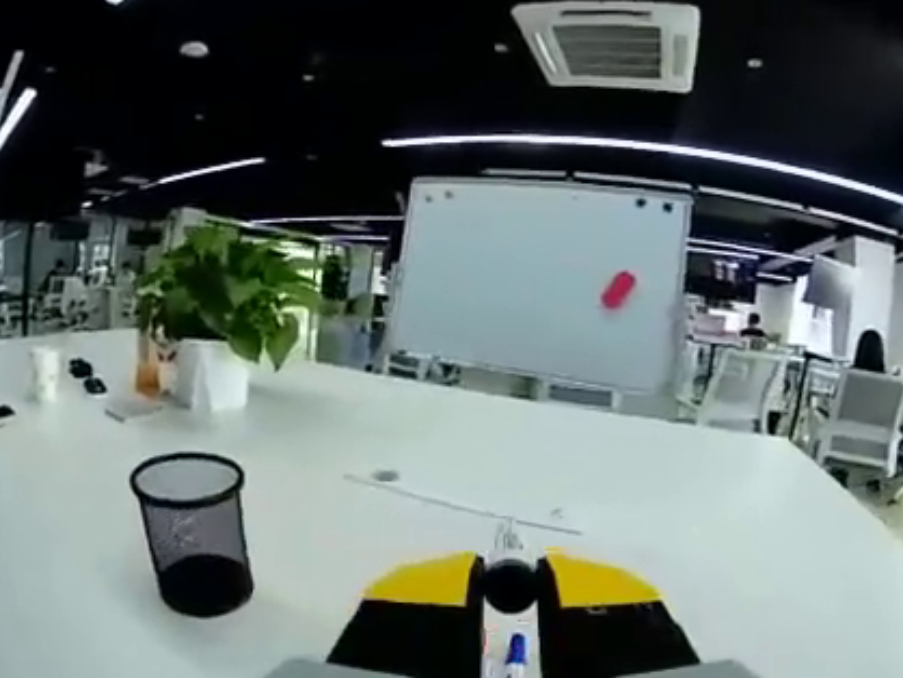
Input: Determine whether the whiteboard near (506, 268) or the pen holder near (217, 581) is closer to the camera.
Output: the pen holder
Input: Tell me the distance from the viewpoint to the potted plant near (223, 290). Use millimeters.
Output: 631 mm
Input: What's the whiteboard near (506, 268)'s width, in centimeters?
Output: 59.3 cm
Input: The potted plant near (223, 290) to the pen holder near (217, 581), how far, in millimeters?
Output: 522 mm
